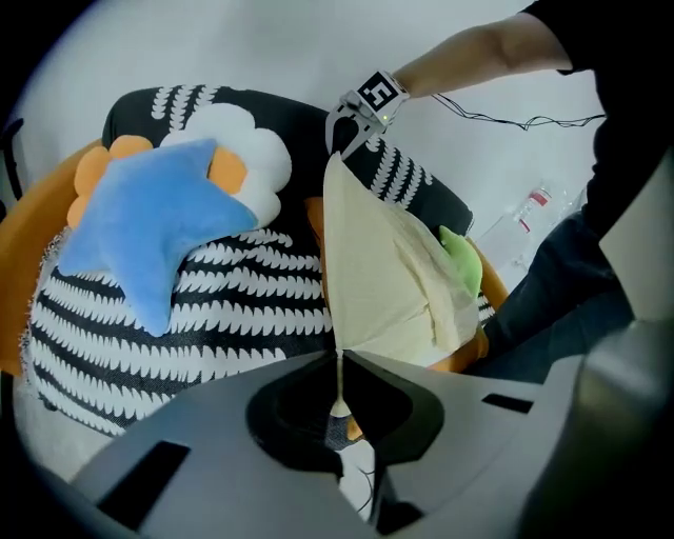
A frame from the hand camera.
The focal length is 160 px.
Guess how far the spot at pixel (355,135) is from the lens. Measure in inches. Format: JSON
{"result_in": 10.6}

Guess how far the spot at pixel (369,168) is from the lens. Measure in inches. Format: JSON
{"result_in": 16.9}

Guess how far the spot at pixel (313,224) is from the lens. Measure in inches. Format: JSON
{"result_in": 14.6}

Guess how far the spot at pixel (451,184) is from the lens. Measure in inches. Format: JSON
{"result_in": 23.3}

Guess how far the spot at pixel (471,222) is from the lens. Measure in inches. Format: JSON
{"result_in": 28.3}

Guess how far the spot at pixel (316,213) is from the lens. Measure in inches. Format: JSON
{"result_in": 15.1}

